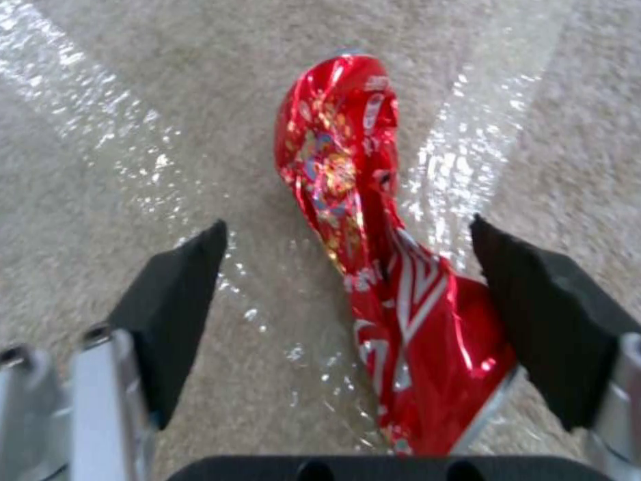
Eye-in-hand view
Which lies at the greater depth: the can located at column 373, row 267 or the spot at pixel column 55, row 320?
The spot at pixel column 55, row 320.
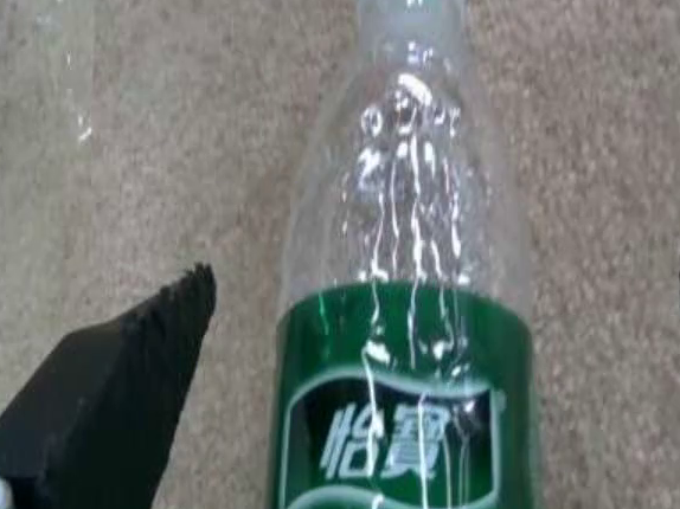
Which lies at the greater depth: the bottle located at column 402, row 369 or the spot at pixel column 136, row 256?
The spot at pixel column 136, row 256.
